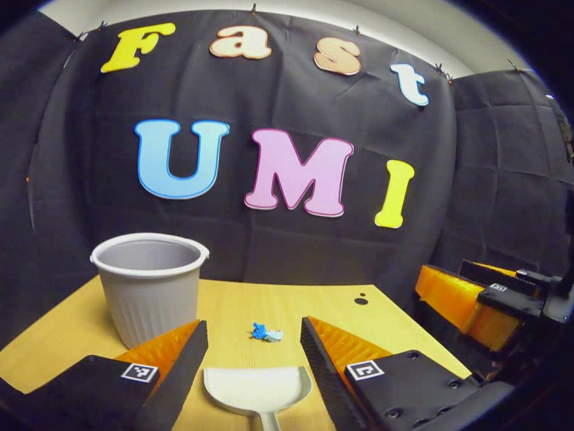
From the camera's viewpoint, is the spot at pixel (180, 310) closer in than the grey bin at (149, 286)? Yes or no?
no
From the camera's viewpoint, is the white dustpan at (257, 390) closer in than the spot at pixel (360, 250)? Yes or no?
yes
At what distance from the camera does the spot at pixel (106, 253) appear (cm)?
32.9 cm
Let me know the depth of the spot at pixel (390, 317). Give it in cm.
63.0 cm
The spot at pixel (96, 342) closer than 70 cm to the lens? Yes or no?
yes
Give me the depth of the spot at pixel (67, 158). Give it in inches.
22.7 in
